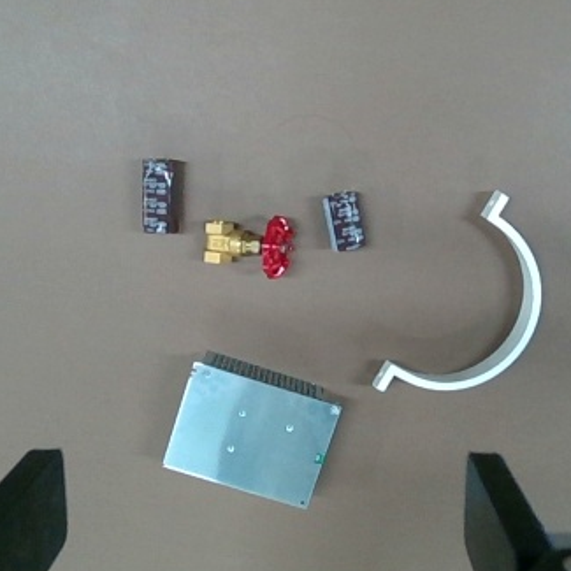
<question>Exceeds 20 cm in width: the grey box at (253, 431)?</question>
<answer>no</answer>
